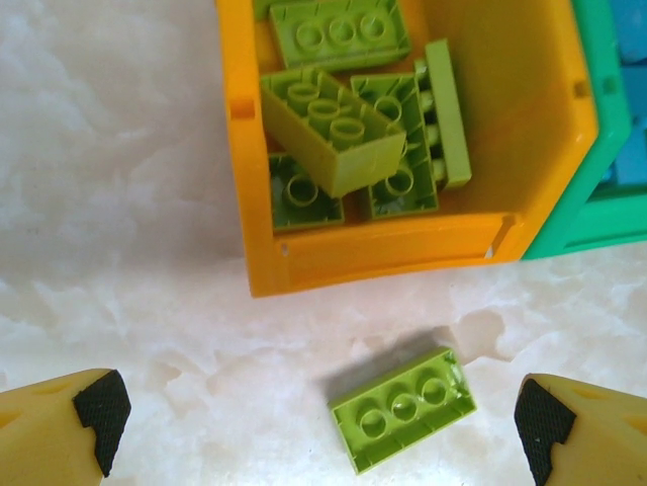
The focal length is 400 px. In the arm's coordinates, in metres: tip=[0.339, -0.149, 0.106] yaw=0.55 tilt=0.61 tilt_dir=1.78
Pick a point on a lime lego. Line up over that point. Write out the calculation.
Lime lego: at (404, 408)
Going straight down, the gripper lands at: (274, 343)
Error right in the picture ≈ 0.061 m
Error up in the picture ≈ -0.029 m
Picture right, in the arm's axes = (cos(yaw), sin(yaw)) = (cos(0.55), sin(0.55)) = (0.853, 0.523)
Picture up, in the arm's axes = (-sin(yaw), cos(yaw)) = (-0.523, 0.853)
Move = error right · picture right + error up · picture up = 0.061 · (0.853, 0.523) + (-0.029) · (-0.523, 0.853) = (0.067, 0.007) m
New position = tip + move = (0.339, -0.149) + (0.067, 0.007) = (0.406, -0.142) m
Distance to move = √(0.067² + 0.007²) = 0.067 m
Already lined up (within 0.02 m)? 0.067 ≥ 0.02, so no
